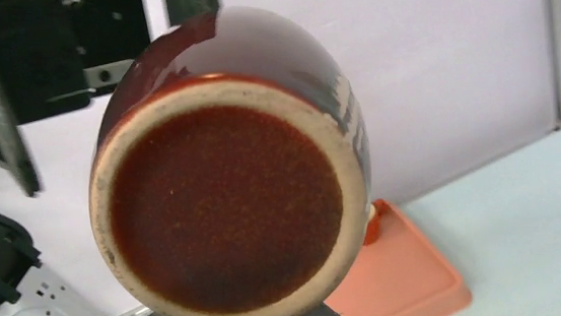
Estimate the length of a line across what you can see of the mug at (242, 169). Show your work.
True span ≈ 4.5 cm
Opposite edges: (92, 169), (368, 169)
Span in pixels = 368 - 92 = 276 px
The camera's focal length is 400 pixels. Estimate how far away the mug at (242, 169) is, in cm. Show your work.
Distance from the camera = focal length × true span / span in pixels = 400 × 4.5 / 276 = 6.5 cm
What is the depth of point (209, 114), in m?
0.060
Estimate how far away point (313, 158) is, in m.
0.063
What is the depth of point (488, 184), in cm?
65.0
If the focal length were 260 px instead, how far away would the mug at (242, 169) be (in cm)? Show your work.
Distance from the camera = focal length × true span / span in pixels = 260 × 4.5 / 276 = 4.2 cm
